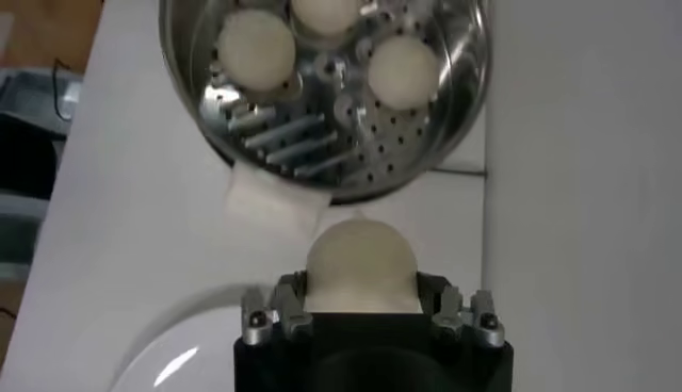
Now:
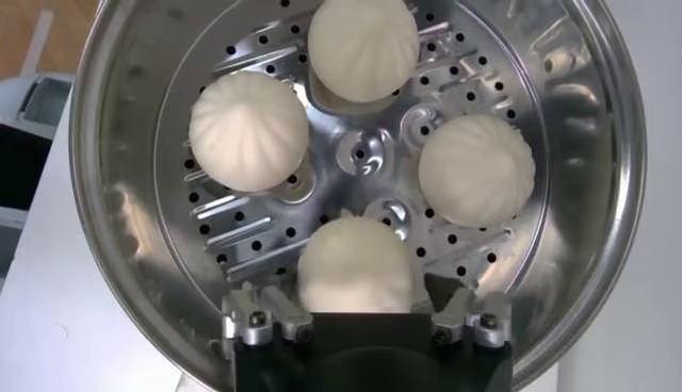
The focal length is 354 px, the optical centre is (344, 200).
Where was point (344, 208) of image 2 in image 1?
[321, 104]
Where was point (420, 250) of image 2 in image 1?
[373, 128]
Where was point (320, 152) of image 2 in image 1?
[303, 68]
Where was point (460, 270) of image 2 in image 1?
[400, 139]
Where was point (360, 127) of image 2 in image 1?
[329, 53]
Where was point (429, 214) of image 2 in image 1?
[377, 105]
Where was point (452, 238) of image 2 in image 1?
[393, 119]
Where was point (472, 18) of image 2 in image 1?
out of view
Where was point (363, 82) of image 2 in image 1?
[329, 18]
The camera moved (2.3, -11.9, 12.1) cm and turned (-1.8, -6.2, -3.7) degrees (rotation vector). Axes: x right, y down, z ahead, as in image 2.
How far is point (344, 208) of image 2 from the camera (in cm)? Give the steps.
In image 1: (321, 104)
Lens distortion: small
Corrected for the turn = (321, 104) rotated by (1.8, 6.2, 3.7) degrees = (366, 92)
Parallax in y = 92 - 208 = -116 px
Pixels from centre = 92 - 200 = -108 px
Depth = (focal length · move down - pixels from centre · move ahead) / parallax = (354 · (-11.9) - (-108) · 12.1) / (-116) = (-4212.6 - (-1306.8)) / (-116) = -2905.8 / (-116) = 25.1 cm
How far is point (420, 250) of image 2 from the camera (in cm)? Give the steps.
In image 1: (373, 128)
Lens distortion: small
Corrected for the turn = (373, 128) rotated by (1.8, 6.2, 3.7) degrees = (417, 118)
Parallax in y = 118 - 250 = -132 px
Pixels from centre = 118 - 200 = -82 px
Depth = (focal length · move down - pixels from centre · move ahead) / parallax = (354 · (-11.9) - (-82) · 12.1) / (-132) = (-4212.6 - (-992.2)) / (-132) = -3220.4 / (-132) = 24.4 cm
